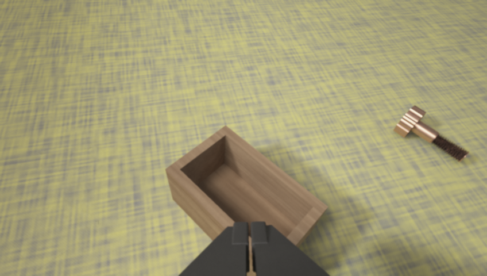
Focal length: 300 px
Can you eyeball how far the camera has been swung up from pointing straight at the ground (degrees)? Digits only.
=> 38
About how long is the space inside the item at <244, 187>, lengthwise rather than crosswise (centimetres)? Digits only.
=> 7.6
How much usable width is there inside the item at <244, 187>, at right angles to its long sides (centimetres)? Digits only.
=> 4.1
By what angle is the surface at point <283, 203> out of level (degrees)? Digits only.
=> 90
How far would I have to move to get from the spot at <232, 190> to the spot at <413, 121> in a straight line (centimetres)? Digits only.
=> 16.8
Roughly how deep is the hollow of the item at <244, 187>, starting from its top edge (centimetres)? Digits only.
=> 3.6
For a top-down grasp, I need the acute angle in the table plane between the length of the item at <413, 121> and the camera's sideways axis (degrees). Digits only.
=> 47
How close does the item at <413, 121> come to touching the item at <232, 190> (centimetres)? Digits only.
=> 12.8
